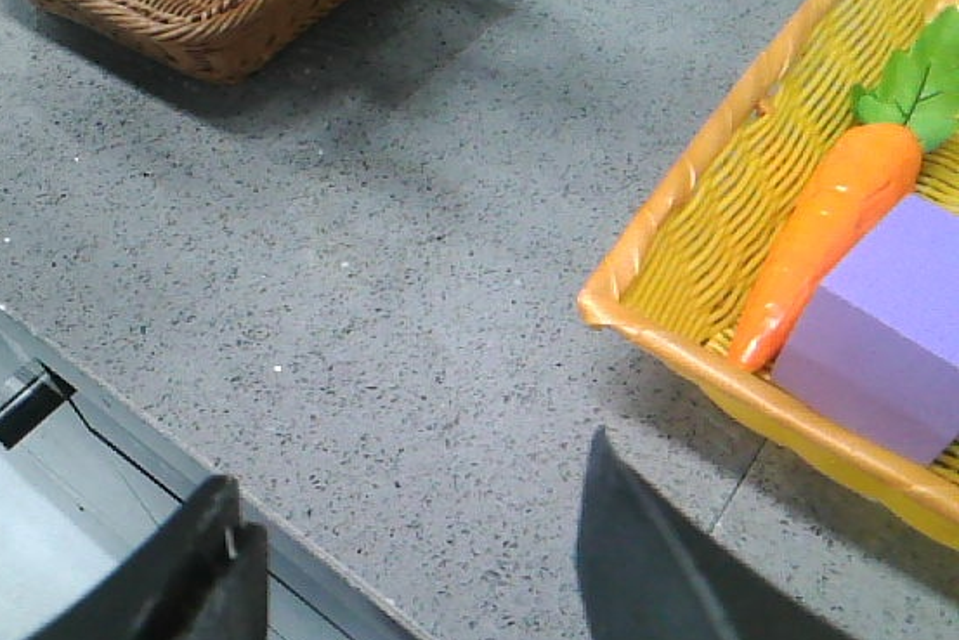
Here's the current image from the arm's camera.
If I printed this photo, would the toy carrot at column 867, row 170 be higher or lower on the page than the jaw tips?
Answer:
higher
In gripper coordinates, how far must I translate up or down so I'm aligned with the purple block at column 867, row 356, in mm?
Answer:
48 millimeters down
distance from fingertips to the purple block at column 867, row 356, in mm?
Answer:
230 millimeters
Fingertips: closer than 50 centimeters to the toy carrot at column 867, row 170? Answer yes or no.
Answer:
yes
